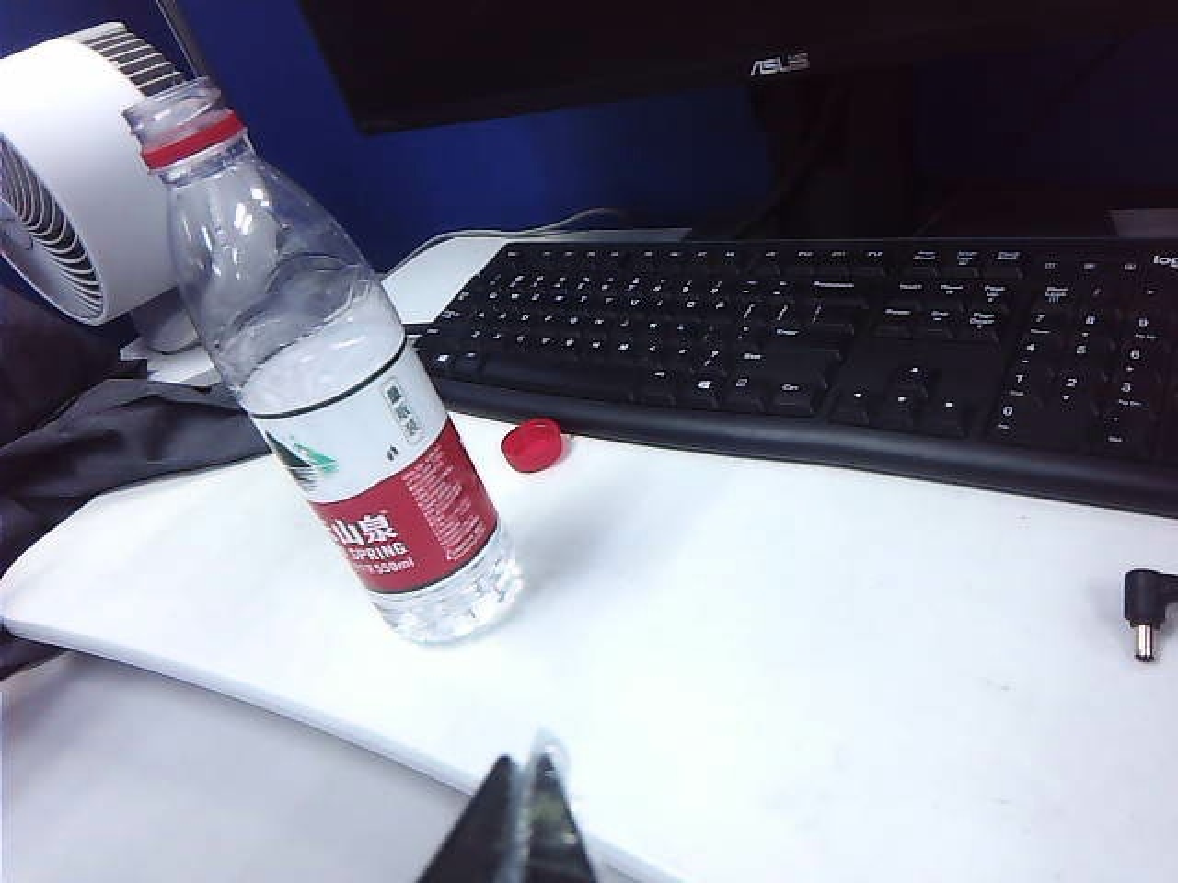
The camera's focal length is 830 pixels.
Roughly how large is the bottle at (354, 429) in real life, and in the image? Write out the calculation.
Real size ≈ 22.4 cm
Opposite edges: (170, 88), (464, 634)
Size in pixels = √((464 − 170)² + (634 − 88)²) = 620 px
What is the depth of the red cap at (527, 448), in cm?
44.9
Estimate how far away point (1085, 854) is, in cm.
22.9
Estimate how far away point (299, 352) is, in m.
0.272
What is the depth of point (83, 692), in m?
0.440
